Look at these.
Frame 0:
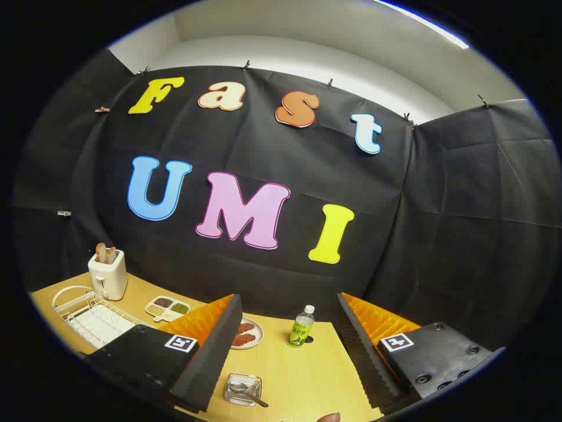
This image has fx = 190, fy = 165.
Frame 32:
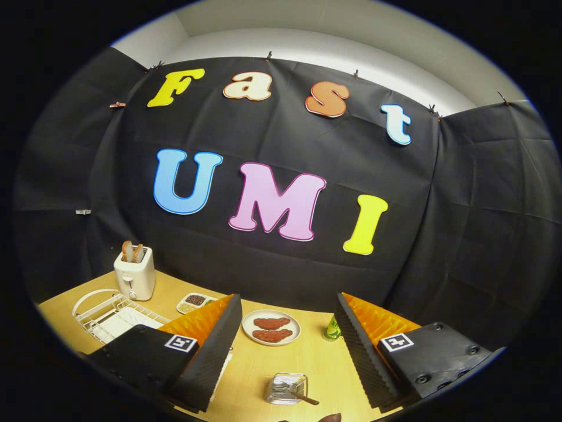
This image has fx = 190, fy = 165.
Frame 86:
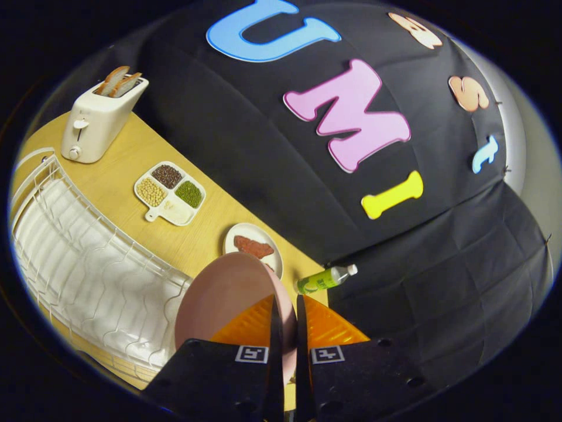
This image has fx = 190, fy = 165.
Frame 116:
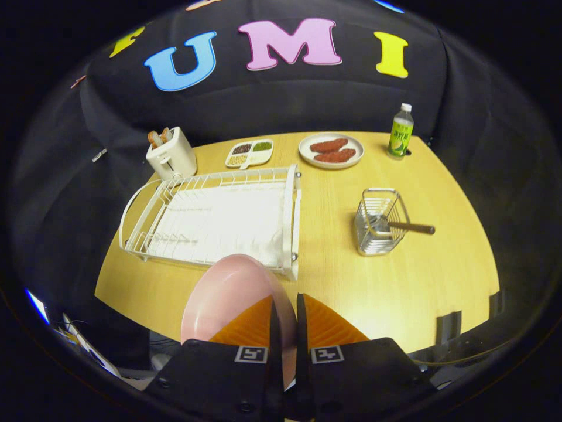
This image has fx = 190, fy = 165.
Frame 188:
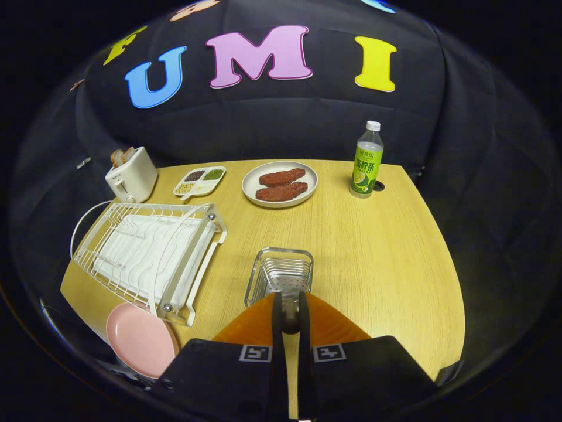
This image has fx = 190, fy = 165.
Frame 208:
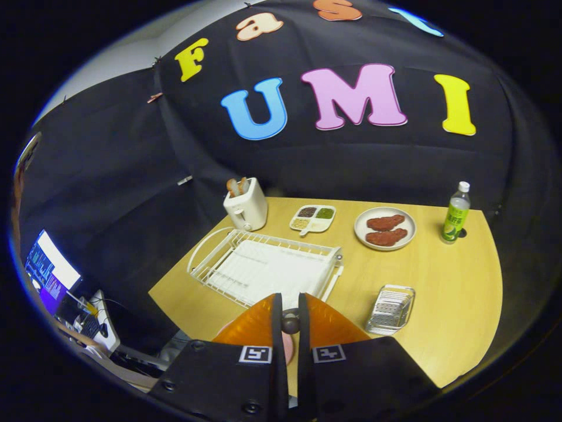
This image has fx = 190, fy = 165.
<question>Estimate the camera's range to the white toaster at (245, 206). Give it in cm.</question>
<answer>About 70.0 centimetres from the camera.</answer>
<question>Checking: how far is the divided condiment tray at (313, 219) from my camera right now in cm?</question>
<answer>I'd say 70.6 centimetres.</answer>
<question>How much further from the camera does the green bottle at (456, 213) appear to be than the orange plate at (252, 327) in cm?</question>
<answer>Close to 26.2 centimetres.</answer>
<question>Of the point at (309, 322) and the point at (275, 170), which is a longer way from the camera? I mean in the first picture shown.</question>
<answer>That's the point at (275, 170).</answer>
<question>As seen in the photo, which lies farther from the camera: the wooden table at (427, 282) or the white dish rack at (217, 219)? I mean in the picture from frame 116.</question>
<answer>Farther: the white dish rack</answer>
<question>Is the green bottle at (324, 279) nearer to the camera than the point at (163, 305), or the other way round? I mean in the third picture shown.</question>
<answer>That would be the point at (163, 305).</answer>
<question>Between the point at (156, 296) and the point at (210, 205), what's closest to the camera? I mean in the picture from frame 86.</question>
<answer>I'd say the point at (156, 296).</answer>
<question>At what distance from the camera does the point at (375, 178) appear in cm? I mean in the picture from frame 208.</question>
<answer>Roughly 70.8 centimetres from the viewpoint.</answer>
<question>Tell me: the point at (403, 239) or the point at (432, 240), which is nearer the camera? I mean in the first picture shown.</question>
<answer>The point at (432, 240) is nearer the lens.</answer>
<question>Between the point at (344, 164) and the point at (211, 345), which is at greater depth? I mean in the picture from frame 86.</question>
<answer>The point at (344, 164) is further.</answer>
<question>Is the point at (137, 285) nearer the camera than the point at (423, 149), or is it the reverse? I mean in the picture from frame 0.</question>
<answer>Pretty sure it's the point at (137, 285).</answer>
